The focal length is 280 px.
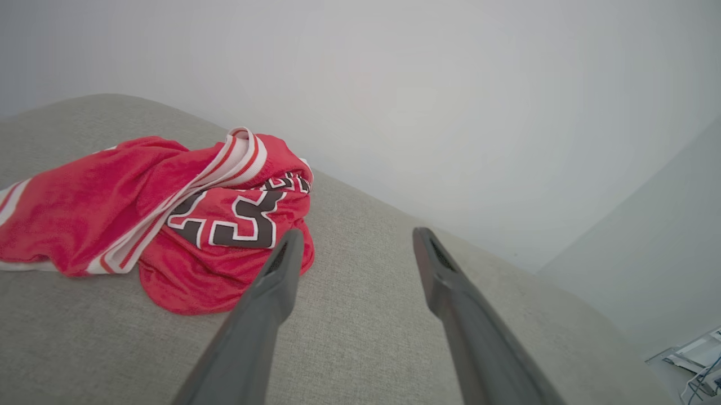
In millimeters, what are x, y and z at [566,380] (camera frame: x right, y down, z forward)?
(254, 205, 331)

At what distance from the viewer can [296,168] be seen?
0.848 feet

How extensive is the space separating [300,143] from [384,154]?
176 millimetres

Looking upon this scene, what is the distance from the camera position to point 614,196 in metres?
0.68

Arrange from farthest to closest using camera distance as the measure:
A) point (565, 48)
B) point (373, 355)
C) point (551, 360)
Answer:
point (565, 48) → point (551, 360) → point (373, 355)

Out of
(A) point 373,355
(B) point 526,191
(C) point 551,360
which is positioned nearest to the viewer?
(A) point 373,355

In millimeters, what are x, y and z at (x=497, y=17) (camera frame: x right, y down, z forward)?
(238, -348, 471)

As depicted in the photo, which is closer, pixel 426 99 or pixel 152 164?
pixel 152 164

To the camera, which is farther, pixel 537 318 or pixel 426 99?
pixel 426 99

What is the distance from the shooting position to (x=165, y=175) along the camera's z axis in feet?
0.70

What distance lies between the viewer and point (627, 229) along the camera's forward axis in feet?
2.40

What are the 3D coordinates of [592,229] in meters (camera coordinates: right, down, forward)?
(0.624, 0.038, 0.729)

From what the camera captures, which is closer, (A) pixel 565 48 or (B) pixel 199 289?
(B) pixel 199 289

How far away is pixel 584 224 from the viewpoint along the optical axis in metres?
0.72

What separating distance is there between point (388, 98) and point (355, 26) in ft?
0.44

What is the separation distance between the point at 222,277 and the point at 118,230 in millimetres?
76

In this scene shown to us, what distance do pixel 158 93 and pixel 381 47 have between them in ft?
1.39

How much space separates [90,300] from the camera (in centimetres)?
17.3

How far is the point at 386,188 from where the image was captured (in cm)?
63.2

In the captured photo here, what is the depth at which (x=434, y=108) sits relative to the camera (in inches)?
21.48

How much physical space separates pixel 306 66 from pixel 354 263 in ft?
1.26

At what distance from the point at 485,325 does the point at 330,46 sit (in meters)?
0.54

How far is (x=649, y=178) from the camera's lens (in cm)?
65.4
